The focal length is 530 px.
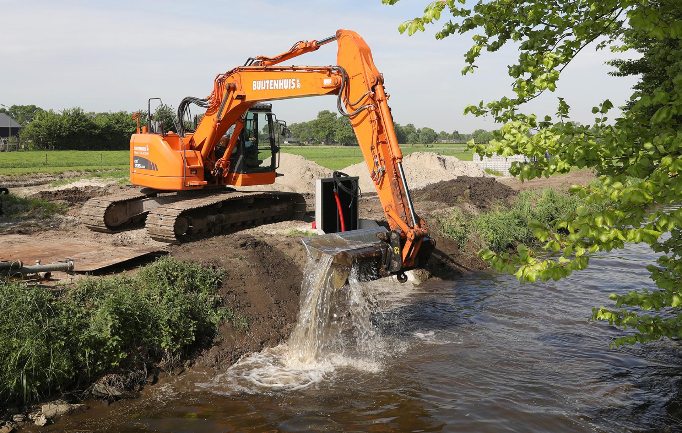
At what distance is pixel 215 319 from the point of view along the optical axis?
7543 mm

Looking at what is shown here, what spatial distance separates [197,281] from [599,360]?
19.3 feet

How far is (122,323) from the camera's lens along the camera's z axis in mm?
6566

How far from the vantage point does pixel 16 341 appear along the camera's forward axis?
5695 mm

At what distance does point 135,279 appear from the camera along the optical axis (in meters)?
7.69

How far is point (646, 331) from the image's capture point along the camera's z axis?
13.2 ft

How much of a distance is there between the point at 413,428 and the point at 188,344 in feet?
10.6

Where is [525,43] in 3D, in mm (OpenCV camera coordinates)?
(1543, -1445, 4410)

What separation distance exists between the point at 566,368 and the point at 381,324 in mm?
2851

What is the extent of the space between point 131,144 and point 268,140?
3386 millimetres

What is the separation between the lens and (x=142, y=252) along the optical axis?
9.21 metres

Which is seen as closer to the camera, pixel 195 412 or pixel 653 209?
pixel 195 412

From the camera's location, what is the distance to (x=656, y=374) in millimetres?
6906

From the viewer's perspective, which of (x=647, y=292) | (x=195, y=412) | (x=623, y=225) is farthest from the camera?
(x=195, y=412)

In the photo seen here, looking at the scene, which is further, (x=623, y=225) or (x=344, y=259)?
(x=344, y=259)

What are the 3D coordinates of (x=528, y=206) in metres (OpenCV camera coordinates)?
(5.76, -0.30, 16.19)

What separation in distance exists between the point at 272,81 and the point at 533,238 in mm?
8382

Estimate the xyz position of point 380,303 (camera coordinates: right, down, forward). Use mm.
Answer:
(733, 1600, 9680)

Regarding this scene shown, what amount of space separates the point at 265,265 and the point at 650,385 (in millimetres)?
5898

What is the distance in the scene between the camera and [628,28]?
217 inches

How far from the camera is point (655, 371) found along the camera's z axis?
275 inches

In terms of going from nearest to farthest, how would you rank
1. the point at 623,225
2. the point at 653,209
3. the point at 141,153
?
the point at 623,225 → the point at 141,153 → the point at 653,209

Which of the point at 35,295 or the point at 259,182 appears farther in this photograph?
the point at 259,182
